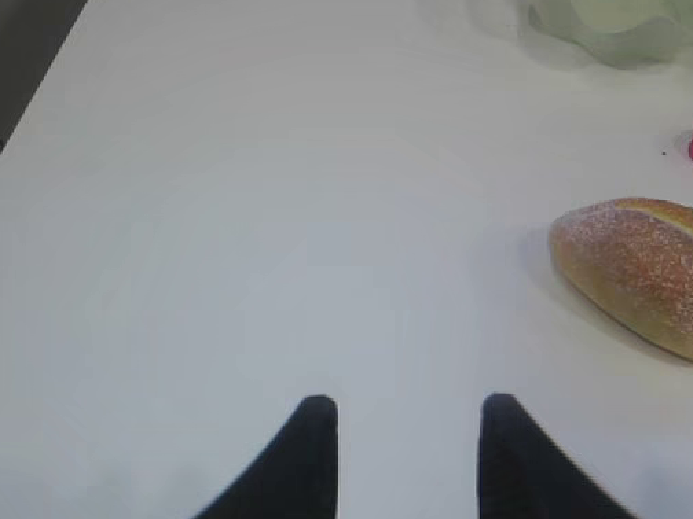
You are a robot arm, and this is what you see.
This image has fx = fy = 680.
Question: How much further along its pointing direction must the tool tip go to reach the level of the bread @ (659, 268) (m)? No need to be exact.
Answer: 0.22 m

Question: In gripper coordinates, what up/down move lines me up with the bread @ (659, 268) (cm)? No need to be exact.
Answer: down by 5 cm

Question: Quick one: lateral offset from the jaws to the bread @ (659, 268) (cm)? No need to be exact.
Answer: right by 13 cm

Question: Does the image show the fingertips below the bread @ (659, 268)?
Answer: yes

